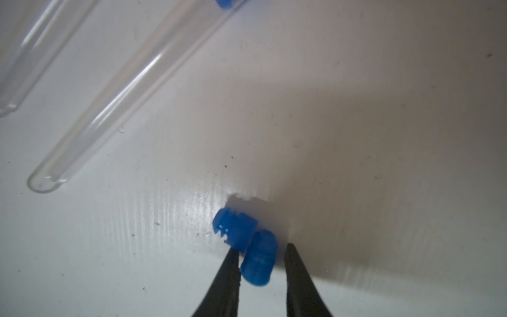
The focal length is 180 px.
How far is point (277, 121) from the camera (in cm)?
8.9
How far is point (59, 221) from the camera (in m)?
0.112
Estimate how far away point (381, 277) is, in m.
0.098
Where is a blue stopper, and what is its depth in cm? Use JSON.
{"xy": [257, 264], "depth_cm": 8.3}
